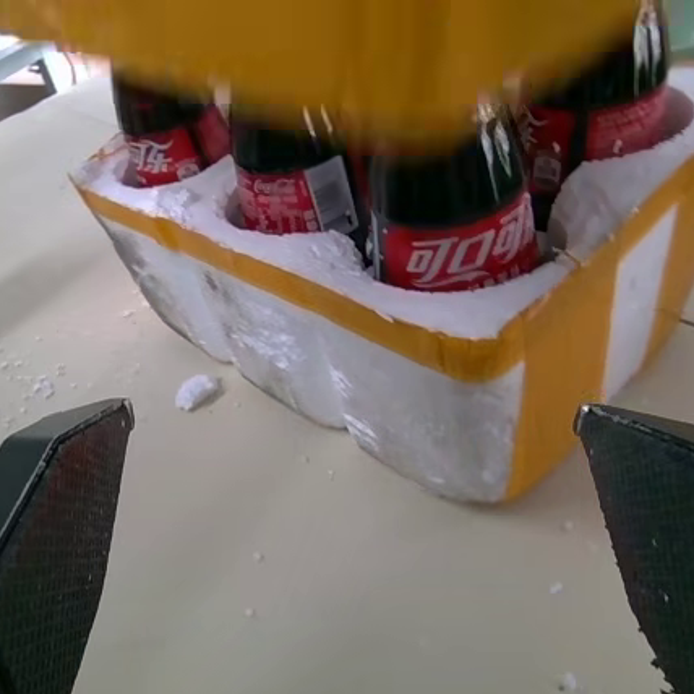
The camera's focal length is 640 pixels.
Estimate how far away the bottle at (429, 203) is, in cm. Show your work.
Physical size ≈ 4.3 cm
Endpoints: (374, 213), (526, 188)
Size in the image = √((526 - 374)² + (213 - 188)²) = 154 px
Distance = focal length · physical size / size in the image = 640 · 4.3 / 154 = 17.9 cm
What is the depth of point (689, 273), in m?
0.252
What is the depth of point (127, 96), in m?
0.287
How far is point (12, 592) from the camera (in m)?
0.063
